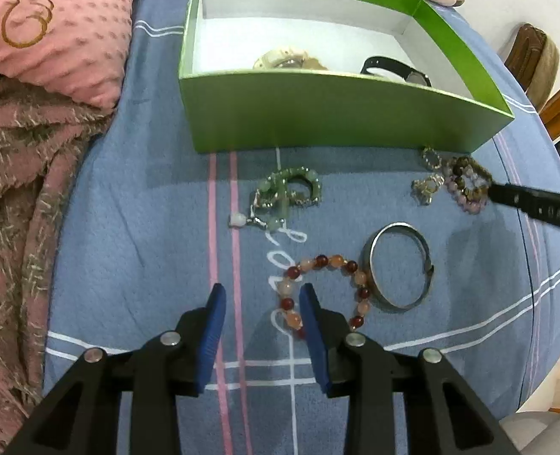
What is the direct line distance between the black watch at (395, 70) and the blue bed at (159, 217)? Roughly is fine.
10 inches.
Estimate depth: the green box at (329, 118). Roughly is fine.
6 inches.
How far back from the lens is the blue bed at (159, 217)? Roughly is fine.
6 inches.
